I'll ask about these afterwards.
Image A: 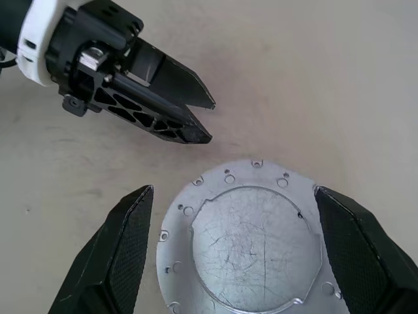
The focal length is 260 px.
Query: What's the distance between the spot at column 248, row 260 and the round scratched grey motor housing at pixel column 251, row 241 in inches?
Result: 0.3 inches
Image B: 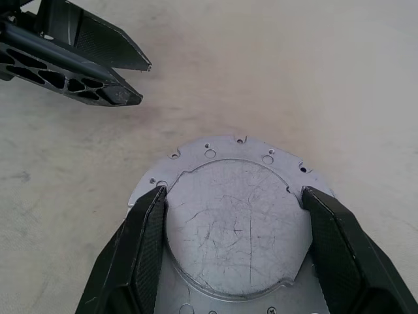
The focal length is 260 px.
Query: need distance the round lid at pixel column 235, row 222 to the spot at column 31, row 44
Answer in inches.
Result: 4.7 inches
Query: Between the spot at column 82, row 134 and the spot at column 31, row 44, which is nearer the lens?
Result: The spot at column 31, row 44
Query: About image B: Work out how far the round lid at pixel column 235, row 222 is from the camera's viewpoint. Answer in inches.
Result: 3.8 inches
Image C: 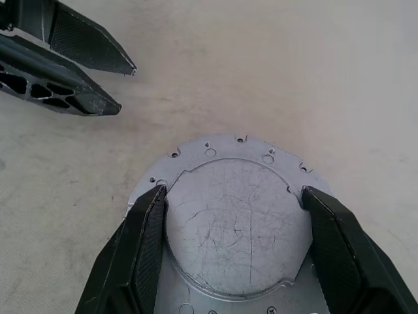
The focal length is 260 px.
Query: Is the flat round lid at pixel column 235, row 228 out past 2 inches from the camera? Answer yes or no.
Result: Yes
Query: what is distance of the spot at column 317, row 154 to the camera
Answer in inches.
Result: 5.6 inches
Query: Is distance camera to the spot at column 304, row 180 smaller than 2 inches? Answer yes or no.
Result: No
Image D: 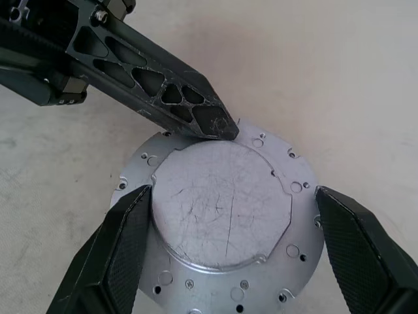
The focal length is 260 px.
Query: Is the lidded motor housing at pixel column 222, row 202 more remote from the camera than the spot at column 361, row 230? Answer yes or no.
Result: Yes
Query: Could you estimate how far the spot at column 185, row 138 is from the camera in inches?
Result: 4.7 inches
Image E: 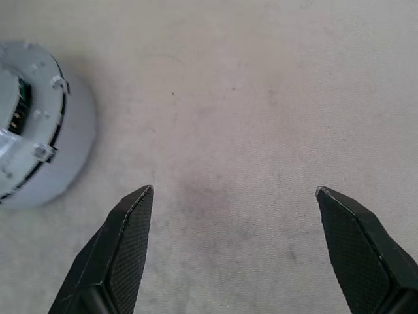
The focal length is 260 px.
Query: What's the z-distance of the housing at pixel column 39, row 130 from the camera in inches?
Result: 5.4 inches
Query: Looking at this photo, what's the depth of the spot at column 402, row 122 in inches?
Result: 5.4 inches
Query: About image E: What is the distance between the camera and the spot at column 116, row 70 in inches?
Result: 7.3 inches
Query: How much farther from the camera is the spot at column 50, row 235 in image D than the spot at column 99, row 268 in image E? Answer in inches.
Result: 2.7 inches
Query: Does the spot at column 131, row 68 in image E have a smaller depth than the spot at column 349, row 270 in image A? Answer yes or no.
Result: No
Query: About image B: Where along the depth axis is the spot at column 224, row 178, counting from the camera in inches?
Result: 4.2 inches
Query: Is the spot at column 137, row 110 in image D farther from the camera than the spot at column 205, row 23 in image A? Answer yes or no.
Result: No
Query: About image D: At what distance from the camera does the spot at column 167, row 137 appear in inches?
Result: 4.5 inches
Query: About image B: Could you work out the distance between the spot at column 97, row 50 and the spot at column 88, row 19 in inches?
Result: 0.7 inches
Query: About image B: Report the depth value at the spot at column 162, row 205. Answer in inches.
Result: 3.9 inches
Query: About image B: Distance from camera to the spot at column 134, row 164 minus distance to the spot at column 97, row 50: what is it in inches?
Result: -1.1 inches
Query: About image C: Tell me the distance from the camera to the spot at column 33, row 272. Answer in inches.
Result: 4.1 inches
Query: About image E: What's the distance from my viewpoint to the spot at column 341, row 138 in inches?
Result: 5.6 inches
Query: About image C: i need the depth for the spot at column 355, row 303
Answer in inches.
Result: 2.6 inches
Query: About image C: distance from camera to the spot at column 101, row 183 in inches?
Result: 5.0 inches
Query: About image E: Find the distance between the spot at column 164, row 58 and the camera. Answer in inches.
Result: 7.1 inches
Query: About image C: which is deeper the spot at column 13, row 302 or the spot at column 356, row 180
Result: The spot at column 356, row 180
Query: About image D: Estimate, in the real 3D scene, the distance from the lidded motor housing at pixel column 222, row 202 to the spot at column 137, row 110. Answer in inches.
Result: 2.0 inches
